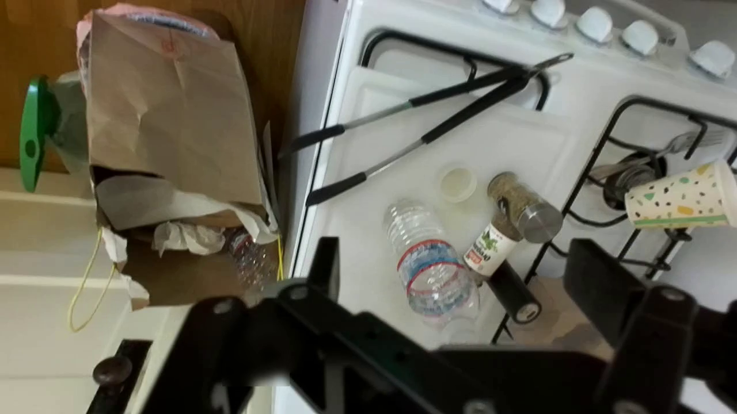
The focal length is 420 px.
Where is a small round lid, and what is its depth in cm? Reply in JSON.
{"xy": [541, 217], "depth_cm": 42.7}
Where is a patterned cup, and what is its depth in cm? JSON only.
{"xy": [689, 199], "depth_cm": 52.3}
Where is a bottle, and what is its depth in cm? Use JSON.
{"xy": [441, 289], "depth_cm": 36.3}
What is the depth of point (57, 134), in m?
1.079
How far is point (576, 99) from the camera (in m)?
0.505
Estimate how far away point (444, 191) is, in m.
0.491
